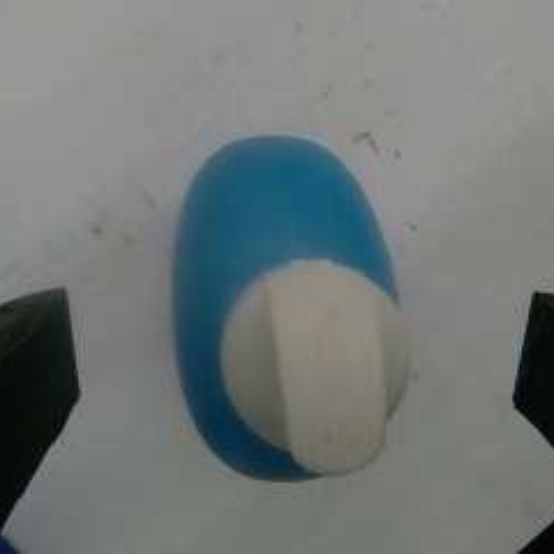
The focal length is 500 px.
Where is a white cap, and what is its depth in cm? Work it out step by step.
Pixel: (315, 340)
Endpoints: (279, 445), (350, 270)
Size in the image = √((350 − 279)² + (445 − 270)²) = 189 px
Physical size ≈ 3.1 cm
Distance from the camera = focal length × physical size ÷ size in the image = 500 × 3.1 ÷ 189 = 8.2 cm
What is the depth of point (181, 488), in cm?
27.2
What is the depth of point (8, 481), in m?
0.076
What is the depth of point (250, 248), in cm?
9.8
